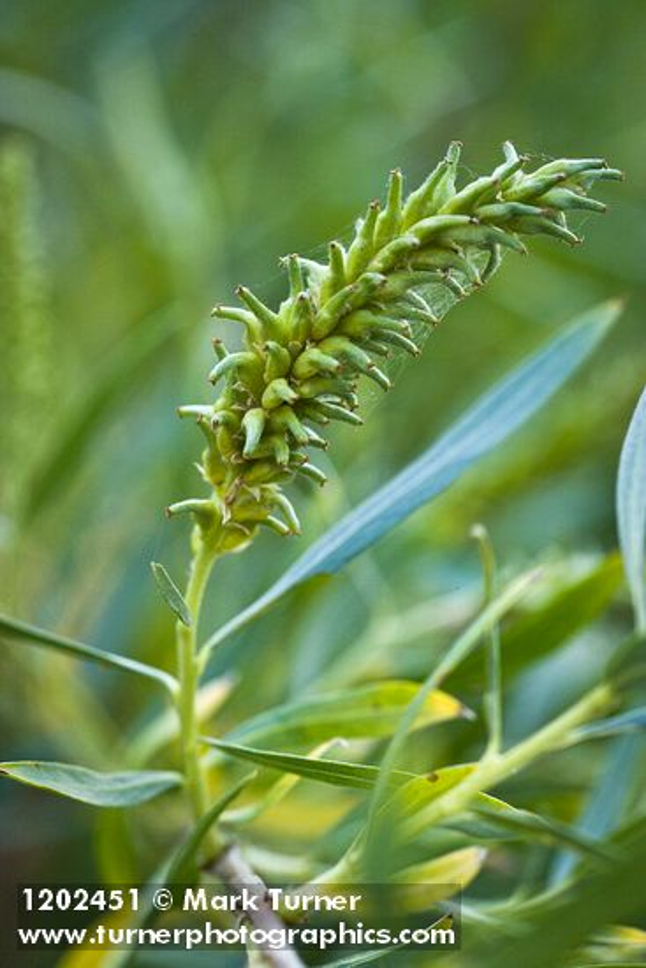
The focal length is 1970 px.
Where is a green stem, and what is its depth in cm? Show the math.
Location: (194, 673)
Edges: (198, 532), (212, 842)
Span in the image = sqrt((212 - 198)^2 + (842 - 532)^2) = 310 px
Physical span: about 2.6 cm
Distance from the camera = focal length * physical span / span in the image = 1970 * 2.6 / 310 = 16.5 cm
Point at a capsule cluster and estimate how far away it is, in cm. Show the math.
Location: (359, 322)
Edges: (169, 509), (602, 161)
Span in the image = sqrt((602 - 169)^2 + (509 - 161)^2) = 556 px
Physical span: about 4.2 cm
Distance from the camera = focal length * physical span / span in the image = 1970 * 4.2 / 556 = 14.9 cm
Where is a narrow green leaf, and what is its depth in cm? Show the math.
Location: (442, 458)
Edges: (206, 652), (618, 310)
Span in the image = sqrt((618 - 206)^2 + (652 - 310)^2) = 535 px
Physical span: about 4.9 cm
Distance from the camera = focal length * physical span / span in the image = 1970 * 4.9 / 535 = 18.0 cm
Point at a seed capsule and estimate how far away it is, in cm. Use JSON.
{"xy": [389, 212], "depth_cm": 14.8}
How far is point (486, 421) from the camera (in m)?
0.184
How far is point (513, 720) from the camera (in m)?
0.237
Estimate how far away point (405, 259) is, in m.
0.147
